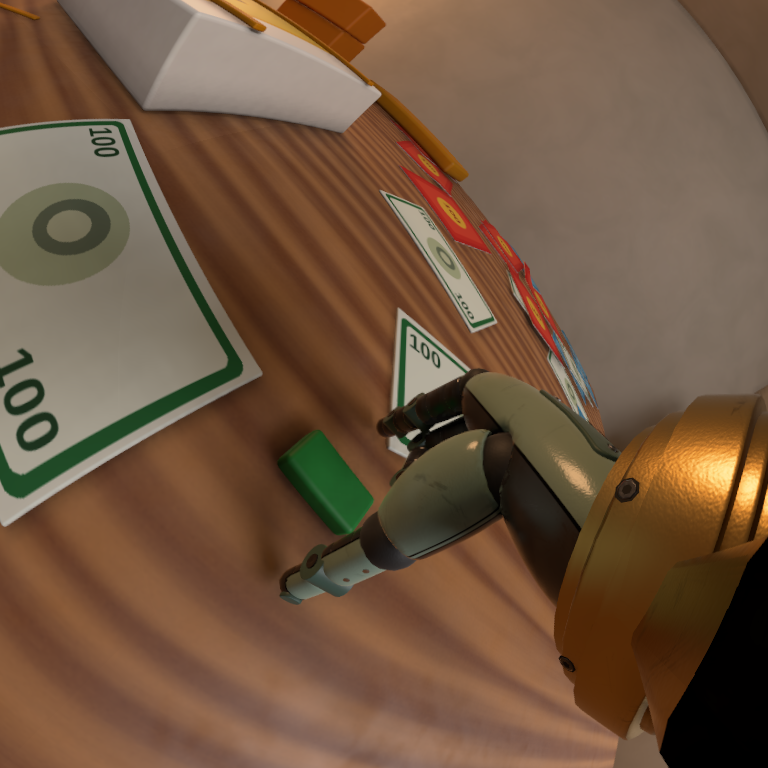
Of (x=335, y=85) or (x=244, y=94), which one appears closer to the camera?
(x=244, y=94)

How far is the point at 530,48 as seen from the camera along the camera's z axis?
0.966 meters

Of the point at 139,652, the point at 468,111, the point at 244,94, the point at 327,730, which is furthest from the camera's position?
the point at 468,111

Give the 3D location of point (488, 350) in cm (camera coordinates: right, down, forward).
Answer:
(12.8, -4.1, 40.1)

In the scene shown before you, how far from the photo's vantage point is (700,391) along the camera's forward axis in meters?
1.493

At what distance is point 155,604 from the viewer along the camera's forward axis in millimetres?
78

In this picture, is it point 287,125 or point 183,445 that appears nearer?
point 183,445

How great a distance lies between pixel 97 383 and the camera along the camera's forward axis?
0.092 m

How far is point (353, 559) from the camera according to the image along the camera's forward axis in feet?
0.292

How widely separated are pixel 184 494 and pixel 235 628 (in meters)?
0.054

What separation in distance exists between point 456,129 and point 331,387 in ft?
5.886

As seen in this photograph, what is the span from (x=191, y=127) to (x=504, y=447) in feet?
1.003

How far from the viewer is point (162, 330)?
0.121m

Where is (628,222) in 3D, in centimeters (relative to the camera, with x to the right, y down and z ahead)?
(124.4, -82.2, 127.4)

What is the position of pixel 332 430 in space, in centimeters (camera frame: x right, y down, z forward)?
(-2.6, 2.4, 17.2)

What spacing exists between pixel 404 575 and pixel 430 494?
11.3 centimetres

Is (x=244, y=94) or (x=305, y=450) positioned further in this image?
(x=244, y=94)

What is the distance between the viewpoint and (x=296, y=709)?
87 millimetres

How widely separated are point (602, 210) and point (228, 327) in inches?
72.95

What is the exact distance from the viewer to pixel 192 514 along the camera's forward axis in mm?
104

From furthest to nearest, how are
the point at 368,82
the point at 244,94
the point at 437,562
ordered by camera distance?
the point at 368,82
the point at 244,94
the point at 437,562

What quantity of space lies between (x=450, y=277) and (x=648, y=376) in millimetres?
1940

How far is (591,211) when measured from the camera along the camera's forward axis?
1332 mm
